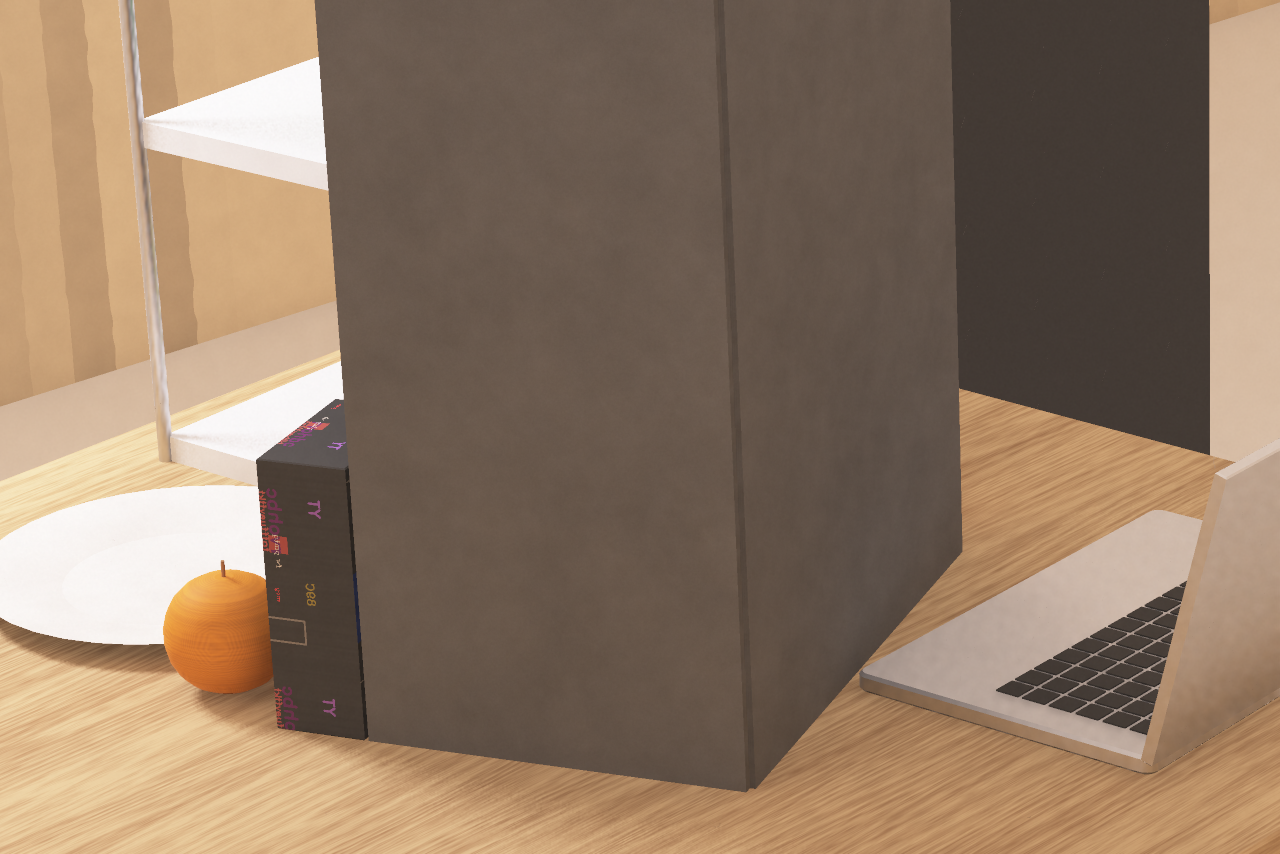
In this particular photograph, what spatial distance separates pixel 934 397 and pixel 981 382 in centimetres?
173.1

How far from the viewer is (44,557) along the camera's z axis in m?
2.997

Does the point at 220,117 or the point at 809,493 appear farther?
the point at 220,117

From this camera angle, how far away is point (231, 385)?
18.819 feet

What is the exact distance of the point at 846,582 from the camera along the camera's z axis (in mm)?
2760

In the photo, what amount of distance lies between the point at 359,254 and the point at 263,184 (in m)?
3.292

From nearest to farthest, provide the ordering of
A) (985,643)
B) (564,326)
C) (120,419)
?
(564,326) → (985,643) → (120,419)

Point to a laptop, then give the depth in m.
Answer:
(1114, 635), 2.796 m

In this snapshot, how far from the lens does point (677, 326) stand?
2557 millimetres

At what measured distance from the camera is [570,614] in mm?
2649

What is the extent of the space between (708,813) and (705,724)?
52 millimetres

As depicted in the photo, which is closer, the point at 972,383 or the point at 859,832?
the point at 859,832

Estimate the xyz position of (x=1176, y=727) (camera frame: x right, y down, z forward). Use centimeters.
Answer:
(30.4, 17.0, 263.7)

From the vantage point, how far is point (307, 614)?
271.9cm

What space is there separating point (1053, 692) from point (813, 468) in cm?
19.7

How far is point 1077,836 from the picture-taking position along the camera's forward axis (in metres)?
2.574

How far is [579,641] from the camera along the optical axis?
265.3cm

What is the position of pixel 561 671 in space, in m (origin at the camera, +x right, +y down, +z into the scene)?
(-0.045, 0.140, 2.665)
